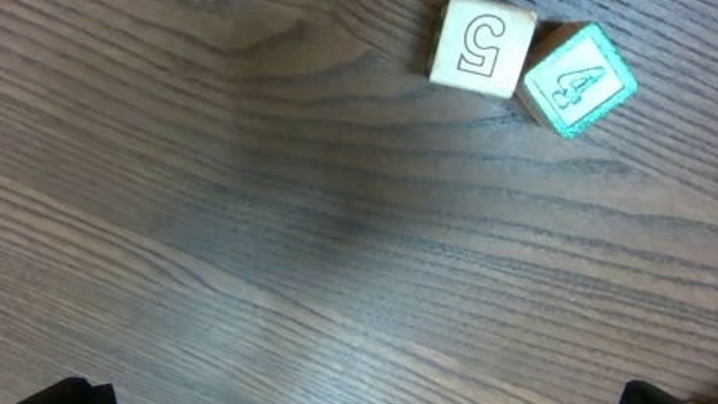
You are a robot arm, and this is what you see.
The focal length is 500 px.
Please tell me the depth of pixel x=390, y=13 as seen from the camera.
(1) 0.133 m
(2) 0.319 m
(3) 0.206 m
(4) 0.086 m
3

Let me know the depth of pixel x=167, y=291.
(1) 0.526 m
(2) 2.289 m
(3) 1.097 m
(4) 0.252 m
4

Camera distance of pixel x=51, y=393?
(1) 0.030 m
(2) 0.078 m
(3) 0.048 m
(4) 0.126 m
2

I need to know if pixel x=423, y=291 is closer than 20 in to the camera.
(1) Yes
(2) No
1

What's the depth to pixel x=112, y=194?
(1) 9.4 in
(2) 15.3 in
1

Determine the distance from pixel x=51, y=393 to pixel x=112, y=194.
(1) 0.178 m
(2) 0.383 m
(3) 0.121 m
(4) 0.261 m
1

